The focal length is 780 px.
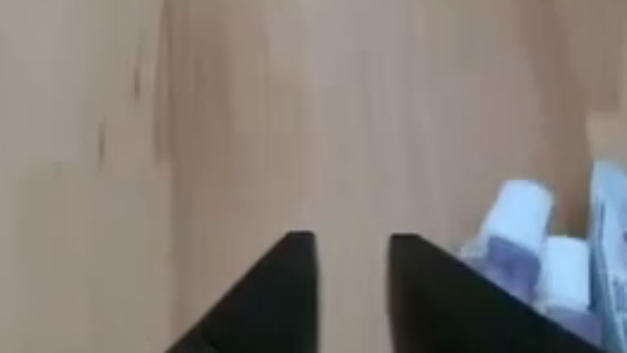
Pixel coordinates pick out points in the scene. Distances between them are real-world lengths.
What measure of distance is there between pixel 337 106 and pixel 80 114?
0.268ft

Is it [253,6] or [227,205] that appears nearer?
[227,205]

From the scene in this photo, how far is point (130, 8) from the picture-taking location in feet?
0.843

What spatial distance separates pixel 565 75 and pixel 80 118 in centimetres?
16.3

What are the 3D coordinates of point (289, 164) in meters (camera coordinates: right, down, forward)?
(-0.008, -0.004, 0.244)

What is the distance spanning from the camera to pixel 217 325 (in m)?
0.077

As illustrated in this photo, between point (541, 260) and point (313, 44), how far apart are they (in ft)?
0.333

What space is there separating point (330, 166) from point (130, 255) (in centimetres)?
6.7

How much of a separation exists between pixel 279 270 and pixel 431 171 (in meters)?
0.163

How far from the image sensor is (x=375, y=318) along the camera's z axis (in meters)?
0.229

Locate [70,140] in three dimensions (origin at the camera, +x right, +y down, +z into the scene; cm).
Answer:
(-7.5, -1.1, 23.7)

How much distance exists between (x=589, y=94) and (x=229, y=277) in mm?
138

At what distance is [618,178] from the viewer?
0.242 m

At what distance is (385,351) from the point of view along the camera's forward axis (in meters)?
0.226

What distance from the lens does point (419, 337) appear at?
8.7 centimetres

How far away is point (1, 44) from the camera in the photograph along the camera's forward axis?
24.6 cm

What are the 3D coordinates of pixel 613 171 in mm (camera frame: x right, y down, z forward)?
(93, -2, 244)

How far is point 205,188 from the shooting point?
237 millimetres

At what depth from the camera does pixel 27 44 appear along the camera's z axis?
247 mm
